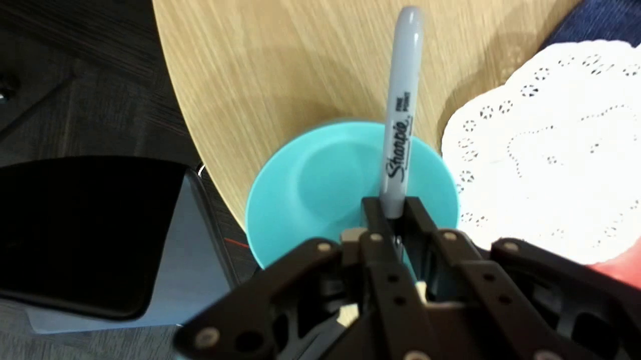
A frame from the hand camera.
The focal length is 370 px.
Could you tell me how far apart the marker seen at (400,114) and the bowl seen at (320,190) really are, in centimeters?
About 20.7cm, straight-line.
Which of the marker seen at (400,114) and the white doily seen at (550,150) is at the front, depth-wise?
That's the marker.
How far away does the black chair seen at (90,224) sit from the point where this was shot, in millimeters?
Estimated at 432mm.
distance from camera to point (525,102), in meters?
About 0.309m from the camera.
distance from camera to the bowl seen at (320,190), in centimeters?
Its depth is about 34.3cm.
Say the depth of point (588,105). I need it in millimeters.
310mm, roughly.
